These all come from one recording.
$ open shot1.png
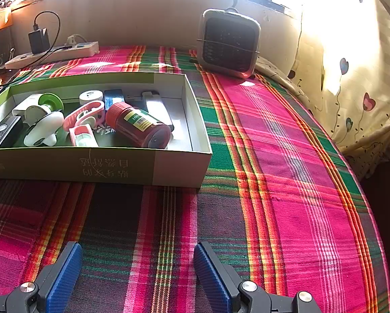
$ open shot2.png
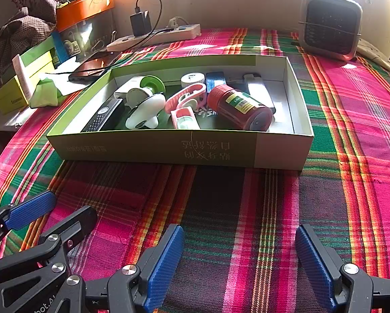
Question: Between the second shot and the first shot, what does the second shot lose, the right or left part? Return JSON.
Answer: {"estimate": "right"}

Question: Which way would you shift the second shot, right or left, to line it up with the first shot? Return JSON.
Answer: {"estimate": "left"}

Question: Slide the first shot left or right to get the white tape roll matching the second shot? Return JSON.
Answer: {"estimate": "right"}

